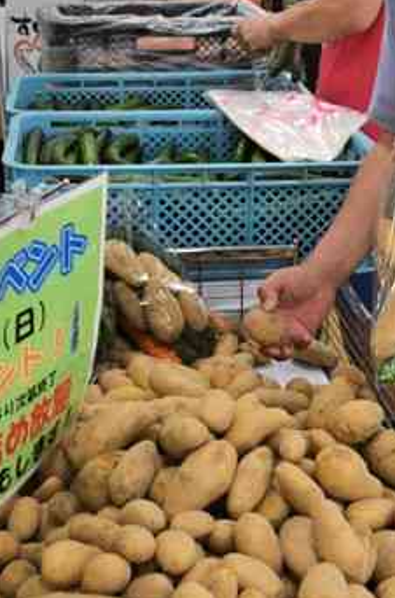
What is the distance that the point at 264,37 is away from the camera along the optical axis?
96.3 inches

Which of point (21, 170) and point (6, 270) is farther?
point (21, 170)

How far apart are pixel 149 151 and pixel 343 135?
43 centimetres

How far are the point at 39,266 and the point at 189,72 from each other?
4.92ft

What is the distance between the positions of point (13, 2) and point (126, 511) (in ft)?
10.1

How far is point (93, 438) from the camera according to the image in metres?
1.09

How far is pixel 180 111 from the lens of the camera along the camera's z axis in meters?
2.21

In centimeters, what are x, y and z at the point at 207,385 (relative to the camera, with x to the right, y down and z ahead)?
(1, 9, 126)

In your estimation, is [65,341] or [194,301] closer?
[65,341]

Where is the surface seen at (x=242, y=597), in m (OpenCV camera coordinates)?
(0.04, 0.23, 0.90)

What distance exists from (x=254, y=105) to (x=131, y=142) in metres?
0.24

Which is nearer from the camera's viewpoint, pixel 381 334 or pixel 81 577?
pixel 81 577

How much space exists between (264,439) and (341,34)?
1479 millimetres

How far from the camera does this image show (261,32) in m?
2.44

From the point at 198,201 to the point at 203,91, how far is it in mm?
702

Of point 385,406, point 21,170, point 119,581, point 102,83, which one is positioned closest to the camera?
point 119,581

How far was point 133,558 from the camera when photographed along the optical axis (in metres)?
0.94

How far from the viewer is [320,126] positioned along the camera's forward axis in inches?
77.3

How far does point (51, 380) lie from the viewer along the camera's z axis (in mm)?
1085

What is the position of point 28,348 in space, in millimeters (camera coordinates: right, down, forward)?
(-150, 44, 1036)

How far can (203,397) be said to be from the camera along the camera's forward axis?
1163 millimetres

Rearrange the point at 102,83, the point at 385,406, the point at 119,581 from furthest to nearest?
1. the point at 102,83
2. the point at 385,406
3. the point at 119,581

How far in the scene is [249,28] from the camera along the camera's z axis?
2467mm
